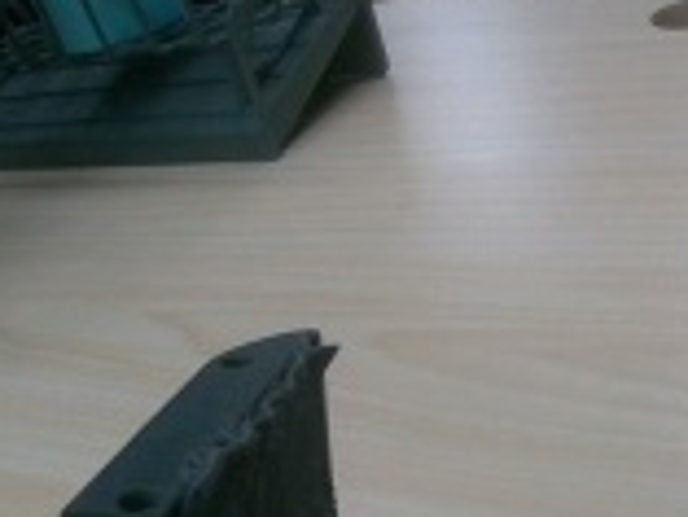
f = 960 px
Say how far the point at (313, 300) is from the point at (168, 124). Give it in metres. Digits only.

0.180

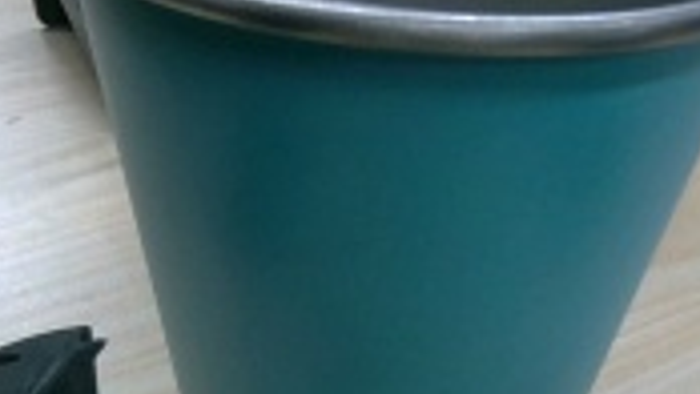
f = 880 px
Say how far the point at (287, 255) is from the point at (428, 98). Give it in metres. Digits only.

0.025

